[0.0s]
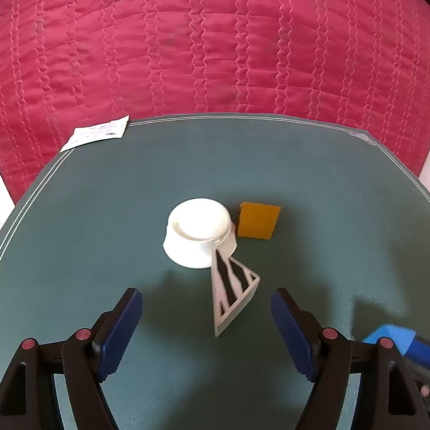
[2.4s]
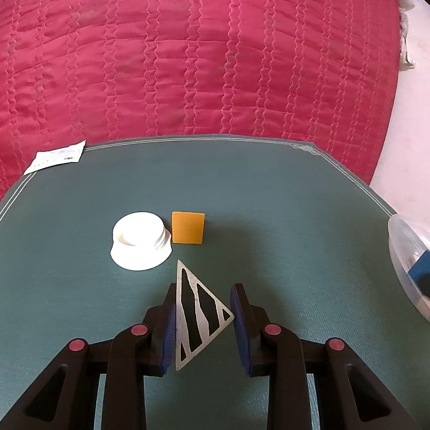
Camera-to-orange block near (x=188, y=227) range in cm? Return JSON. {"value_cm": 20.3}
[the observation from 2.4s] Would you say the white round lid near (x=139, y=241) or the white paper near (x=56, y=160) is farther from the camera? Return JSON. {"value": "white paper"}
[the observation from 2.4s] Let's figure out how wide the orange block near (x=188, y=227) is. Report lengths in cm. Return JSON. {"value_cm": 3.1}
